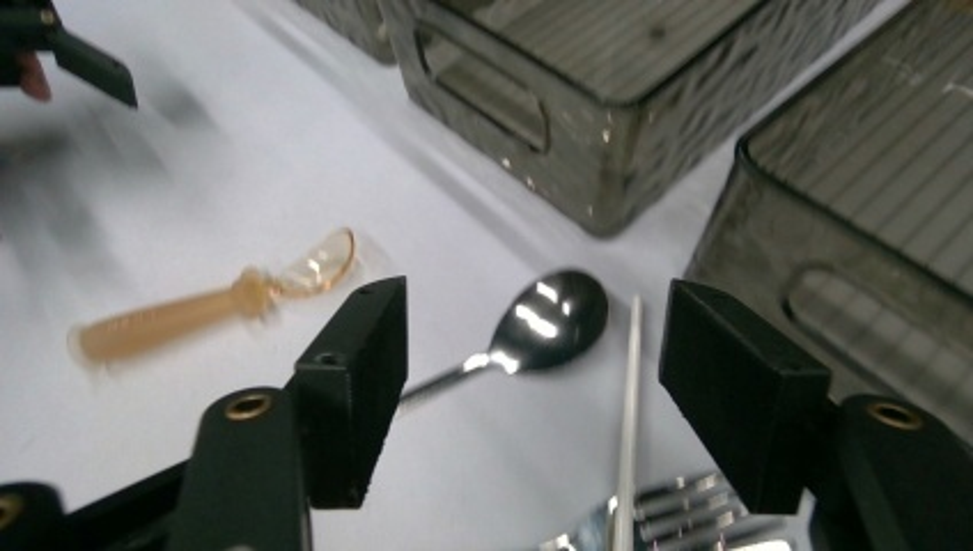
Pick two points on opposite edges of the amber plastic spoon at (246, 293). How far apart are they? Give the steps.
Actual span ≈ 12.0 cm
Edge pixels: (84, 355), (354, 253)
Span in pixels = √((354 − 84)² + (355 − 253)²) = 289 px
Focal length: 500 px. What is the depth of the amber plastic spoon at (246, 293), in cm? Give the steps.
Distance from the camera = focal length × actual span ÷ span in pixels = 500 × 12.0 ÷ 289 = 20.8 cm
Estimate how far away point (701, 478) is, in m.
0.165
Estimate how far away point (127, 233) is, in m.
0.262
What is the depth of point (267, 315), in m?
0.223
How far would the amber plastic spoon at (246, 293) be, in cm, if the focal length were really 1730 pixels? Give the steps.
Distance from the camera = focal length × actual span ÷ span in pixels = 1730 × 12.0 ÷ 289 = 71.8 cm
